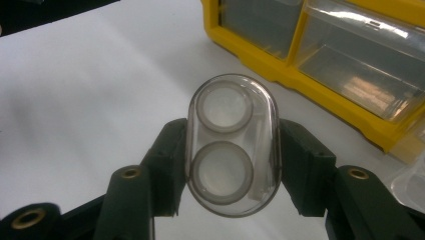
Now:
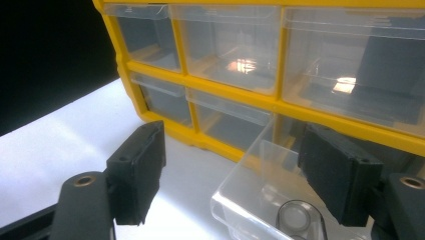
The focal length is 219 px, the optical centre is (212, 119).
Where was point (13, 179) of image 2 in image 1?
[57, 77]
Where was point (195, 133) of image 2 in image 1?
[286, 66]
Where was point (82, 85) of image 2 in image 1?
out of view
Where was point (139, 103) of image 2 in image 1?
[212, 12]
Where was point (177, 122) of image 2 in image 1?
[260, 47]
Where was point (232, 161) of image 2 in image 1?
[327, 112]
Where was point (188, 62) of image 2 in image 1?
out of view
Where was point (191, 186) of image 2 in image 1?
hidden
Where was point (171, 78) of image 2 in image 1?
out of view
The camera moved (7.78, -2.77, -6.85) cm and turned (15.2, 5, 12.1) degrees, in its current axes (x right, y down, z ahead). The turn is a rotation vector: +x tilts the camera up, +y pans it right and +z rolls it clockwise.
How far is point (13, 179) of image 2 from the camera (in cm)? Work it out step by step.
Match in image 1: (57, 77)
Lens distortion: small
With the camera's turn undone = (57, 77) rotated by (-15.2, -5, -12.1) degrees = (26, 172)
Shift in x = 26 − 13 = 13 px
Pixels from centre = 26 − 212 = -186 px
Depth = (focal length × move right − pixels from centre × move ahead) / shift = (219 × 7.78 − (-186) × (-6.85)) / 13 = (1703.82 − 1274.1) / 13 = 429.72 / 13 = 33.1 cm
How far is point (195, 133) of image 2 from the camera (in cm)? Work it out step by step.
Match in image 1: (286, 66)
Lens distortion: small
With the camera's turn undone = (286, 66) rotated by (-15.2, -5, -12.1) degrees = (257, 114)
Shift in x = 257 − 195 = 62 px
Pixels from centre = 257 − 212 = 45 px
Depth = (focal length × move right − pixels from centre × move ahead) / shift = (219 × 7.78 − 45 × (-6.85)) / 62 = (1703.82 − (-308.25)) / 62 = 2012.07 / 62 = 32.5 cm
